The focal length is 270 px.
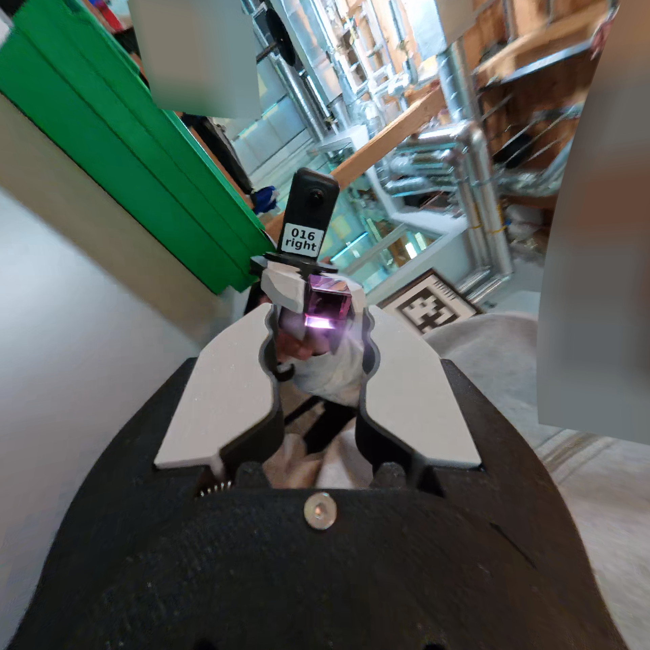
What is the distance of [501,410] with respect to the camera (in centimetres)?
25.2

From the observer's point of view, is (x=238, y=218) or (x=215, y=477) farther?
(x=238, y=218)

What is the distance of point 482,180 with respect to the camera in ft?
7.737

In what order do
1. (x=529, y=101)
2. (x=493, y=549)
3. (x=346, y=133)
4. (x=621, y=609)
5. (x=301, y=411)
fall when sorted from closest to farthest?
(x=493, y=549) → (x=621, y=609) → (x=301, y=411) → (x=529, y=101) → (x=346, y=133)

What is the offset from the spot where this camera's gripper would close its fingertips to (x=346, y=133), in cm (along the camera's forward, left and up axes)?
(419.0, -34.8, 303.9)

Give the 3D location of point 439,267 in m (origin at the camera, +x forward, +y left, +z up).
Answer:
(3.254, -1.371, 0.685)

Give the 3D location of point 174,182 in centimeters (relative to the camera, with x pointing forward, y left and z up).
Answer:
(29.3, 16.1, 15.3)

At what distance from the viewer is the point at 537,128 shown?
264.1 centimetres

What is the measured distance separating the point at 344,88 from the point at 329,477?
16.856 feet

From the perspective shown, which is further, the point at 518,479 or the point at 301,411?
the point at 301,411

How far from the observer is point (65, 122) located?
10.06 inches

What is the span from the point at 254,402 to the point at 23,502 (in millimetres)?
91

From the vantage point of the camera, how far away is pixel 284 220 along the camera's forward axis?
0.888 feet

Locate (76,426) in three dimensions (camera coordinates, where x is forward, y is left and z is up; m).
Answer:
(0.119, 0.109, -0.044)

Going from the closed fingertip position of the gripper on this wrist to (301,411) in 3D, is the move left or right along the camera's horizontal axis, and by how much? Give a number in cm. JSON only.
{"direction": "left", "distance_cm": 4.0}

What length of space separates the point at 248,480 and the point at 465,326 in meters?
0.353

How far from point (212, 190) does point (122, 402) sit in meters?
0.247

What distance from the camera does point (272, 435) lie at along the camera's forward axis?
0.072 m

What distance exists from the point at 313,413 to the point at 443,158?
2.853 meters

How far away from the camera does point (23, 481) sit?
0.094 metres

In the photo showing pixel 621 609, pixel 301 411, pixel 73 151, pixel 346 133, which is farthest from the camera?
pixel 346 133

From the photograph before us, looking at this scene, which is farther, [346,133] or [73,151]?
[346,133]

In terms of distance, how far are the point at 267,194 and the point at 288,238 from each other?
1923mm

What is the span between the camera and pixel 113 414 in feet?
0.449

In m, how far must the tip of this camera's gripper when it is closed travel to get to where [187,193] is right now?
0.255

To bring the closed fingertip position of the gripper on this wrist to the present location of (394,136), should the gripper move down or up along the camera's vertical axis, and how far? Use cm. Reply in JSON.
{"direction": "up", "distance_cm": 183.7}

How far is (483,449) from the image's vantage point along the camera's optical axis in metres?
0.064
